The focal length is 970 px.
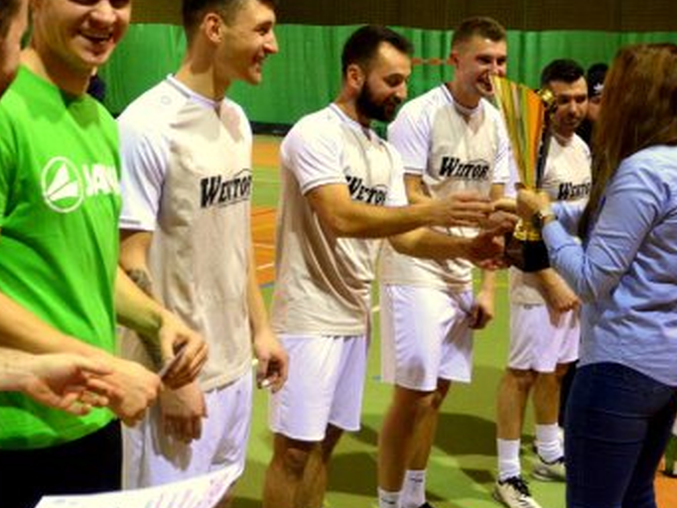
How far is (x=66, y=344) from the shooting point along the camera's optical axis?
6.76 feet

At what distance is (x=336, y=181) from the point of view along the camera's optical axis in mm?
3602

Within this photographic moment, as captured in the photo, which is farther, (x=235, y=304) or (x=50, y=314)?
(x=235, y=304)

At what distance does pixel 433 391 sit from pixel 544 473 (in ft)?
3.90

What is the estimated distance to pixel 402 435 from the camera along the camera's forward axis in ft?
13.8

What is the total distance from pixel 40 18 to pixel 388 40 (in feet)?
6.11

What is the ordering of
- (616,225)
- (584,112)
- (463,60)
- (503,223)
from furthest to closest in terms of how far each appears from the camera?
1. (584,112)
2. (463,60)
3. (503,223)
4. (616,225)

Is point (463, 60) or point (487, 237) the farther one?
point (463, 60)

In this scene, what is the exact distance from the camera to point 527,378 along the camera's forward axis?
5.04 m

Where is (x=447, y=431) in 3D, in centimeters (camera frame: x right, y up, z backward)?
(62, -102, -579)

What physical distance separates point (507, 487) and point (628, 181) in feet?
7.69

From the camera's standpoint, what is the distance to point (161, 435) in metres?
2.82

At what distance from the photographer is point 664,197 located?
9.31 feet

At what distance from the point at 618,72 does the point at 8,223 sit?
185 cm

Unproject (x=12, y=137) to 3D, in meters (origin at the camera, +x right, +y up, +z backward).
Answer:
(-0.74, 0.26, -2.12)

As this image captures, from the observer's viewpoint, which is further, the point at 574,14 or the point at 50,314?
the point at 574,14

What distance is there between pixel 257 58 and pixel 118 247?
3.08 ft

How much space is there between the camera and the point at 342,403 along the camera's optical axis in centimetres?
387

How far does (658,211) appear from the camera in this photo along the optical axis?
2854mm

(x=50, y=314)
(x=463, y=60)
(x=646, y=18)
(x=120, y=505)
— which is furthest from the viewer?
(x=646, y=18)

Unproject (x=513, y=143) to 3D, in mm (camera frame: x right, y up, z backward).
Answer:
(547, 351, -3123)

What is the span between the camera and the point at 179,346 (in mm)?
2458

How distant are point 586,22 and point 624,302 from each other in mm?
24489
